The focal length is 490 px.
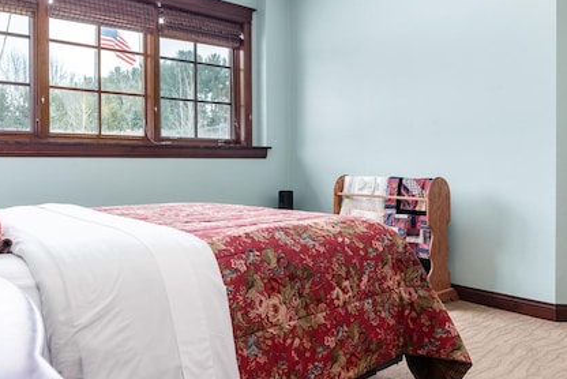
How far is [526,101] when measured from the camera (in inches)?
127

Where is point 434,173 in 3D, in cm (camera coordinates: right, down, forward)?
(110, -12, 369)

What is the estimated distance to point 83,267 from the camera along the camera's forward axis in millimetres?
1173

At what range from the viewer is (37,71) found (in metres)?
3.32

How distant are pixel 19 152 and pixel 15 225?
1.90 m

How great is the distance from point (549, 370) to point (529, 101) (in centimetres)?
167

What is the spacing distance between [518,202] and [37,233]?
292cm

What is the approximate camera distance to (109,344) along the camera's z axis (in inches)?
43.7

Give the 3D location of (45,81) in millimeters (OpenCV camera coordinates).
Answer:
(-1672, -761, 3350)

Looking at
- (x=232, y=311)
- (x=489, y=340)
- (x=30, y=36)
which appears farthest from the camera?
(x=30, y=36)

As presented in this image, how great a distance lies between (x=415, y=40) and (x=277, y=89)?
139 cm

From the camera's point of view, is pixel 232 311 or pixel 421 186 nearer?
pixel 232 311

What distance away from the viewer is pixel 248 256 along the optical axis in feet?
4.83

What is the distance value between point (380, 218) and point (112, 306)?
8.91 ft

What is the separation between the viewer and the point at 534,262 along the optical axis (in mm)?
3225

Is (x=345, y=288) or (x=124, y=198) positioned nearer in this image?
(x=345, y=288)

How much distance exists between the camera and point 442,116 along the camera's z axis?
3.63 meters

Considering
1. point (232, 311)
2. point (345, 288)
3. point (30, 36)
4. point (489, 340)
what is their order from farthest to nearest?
point (30, 36) > point (489, 340) > point (345, 288) > point (232, 311)

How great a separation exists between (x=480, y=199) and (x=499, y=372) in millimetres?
1447

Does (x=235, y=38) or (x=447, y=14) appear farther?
(x=235, y=38)

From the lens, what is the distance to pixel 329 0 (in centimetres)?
436

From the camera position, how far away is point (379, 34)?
401 centimetres

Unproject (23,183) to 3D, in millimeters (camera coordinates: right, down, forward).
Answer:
(-1730, -41, 3196)
